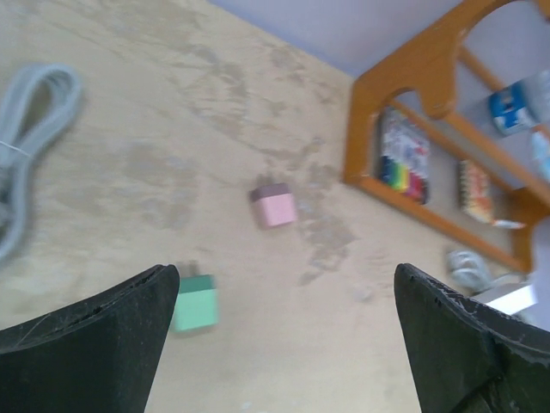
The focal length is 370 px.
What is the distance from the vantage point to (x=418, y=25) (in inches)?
18.78

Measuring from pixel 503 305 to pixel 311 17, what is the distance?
0.501 meters

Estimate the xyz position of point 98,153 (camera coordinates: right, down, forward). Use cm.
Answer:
(-16.0, -4.8, 34.9)

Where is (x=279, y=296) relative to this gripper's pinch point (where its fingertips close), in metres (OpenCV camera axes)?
(0.002, 0.074, 0.264)

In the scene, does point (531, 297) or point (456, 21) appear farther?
point (531, 297)

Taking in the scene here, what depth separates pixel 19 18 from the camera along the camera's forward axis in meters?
0.344

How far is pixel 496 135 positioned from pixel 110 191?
0.479 meters

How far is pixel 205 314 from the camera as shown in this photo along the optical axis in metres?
0.336

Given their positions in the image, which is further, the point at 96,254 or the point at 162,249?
the point at 162,249

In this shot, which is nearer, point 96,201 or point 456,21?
point 96,201

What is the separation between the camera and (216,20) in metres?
0.466

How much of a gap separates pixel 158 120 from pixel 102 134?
0.057 m

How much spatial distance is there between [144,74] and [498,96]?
446 millimetres

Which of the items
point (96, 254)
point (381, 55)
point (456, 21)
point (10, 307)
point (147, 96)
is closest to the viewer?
point (10, 307)

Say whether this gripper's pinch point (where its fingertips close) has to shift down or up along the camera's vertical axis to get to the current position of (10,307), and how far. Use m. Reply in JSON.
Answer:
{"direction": "down", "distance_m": 0.049}

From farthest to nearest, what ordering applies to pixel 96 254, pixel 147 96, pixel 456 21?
pixel 456 21 → pixel 147 96 → pixel 96 254

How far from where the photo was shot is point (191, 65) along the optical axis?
0.428m

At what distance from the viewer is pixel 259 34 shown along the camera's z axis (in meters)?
0.499

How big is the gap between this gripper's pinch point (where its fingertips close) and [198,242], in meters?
0.243

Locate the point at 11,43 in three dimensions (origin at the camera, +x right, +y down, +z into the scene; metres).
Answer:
(-0.226, -0.140, 0.335)

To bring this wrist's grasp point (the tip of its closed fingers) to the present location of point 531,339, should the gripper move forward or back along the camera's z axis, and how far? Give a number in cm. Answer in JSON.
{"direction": "back", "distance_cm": 7.7}

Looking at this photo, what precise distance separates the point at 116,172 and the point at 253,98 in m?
0.194

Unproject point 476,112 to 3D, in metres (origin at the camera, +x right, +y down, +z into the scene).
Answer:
(0.267, -0.125, 0.469)

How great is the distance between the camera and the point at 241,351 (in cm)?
37.2

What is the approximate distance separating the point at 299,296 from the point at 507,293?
1.148 ft

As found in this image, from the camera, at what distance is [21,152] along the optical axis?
0.296 meters

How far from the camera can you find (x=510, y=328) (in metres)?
0.078
